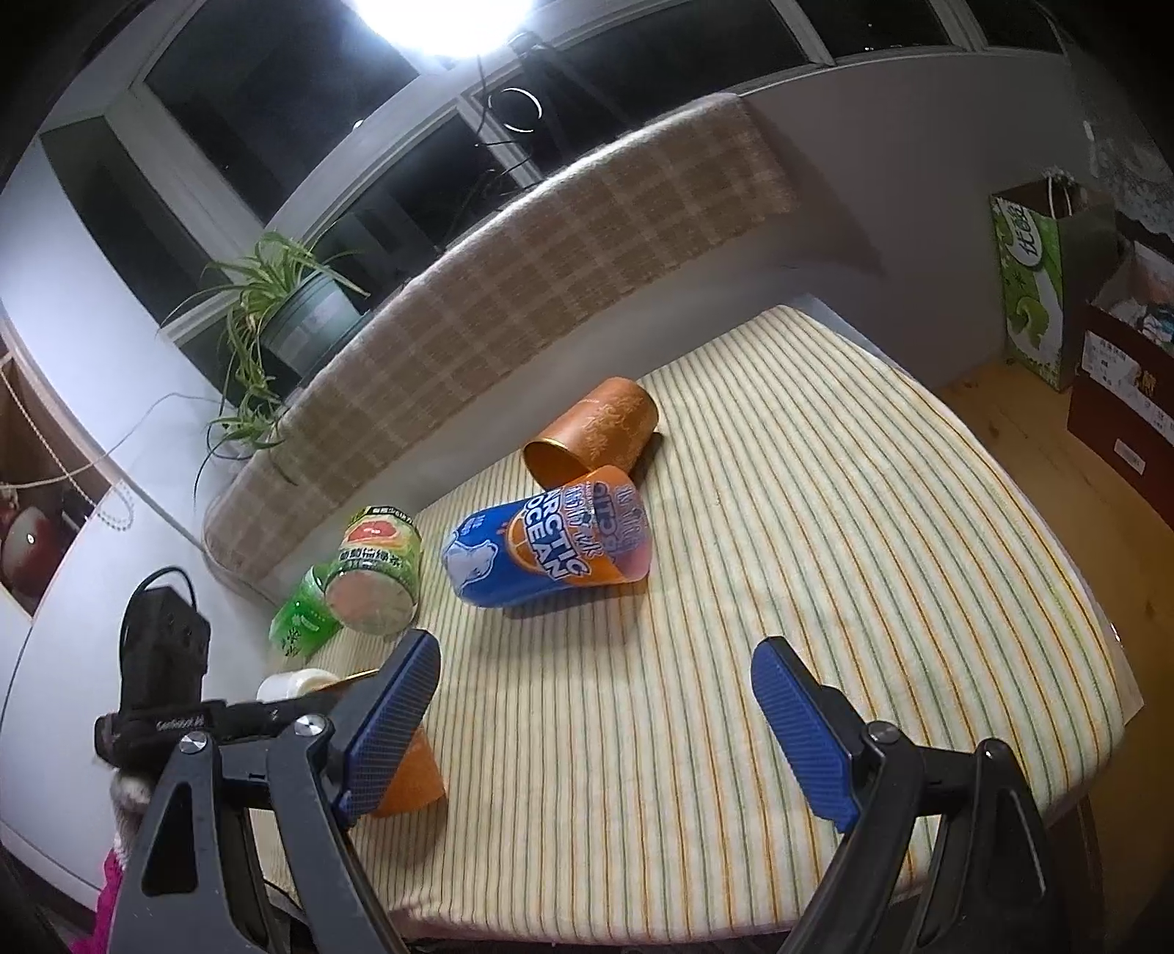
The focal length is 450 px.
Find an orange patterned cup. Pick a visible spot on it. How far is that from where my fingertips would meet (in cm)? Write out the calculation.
Where the fingertips would meet: pixel (593, 634), depth ≈ 12.9 cm
Orange patterned cup: pixel (609, 425), depth ≈ 29.3 cm
Forward = object depth - fingertip depth = 29.3 - 12.9 = 16.4 cm
Right of the fingertips ≈ 1.2 cm
Down from the fingertips ≈ -9.2 cm
Total distance = sqrt(forward^2 + right^2 + down^2) = sqrt(16.4^2 + 1.2^2 + (-9.2)^2) = 18.8 cm
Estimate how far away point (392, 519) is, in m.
0.392
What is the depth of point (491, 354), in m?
0.418
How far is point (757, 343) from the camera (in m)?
0.339
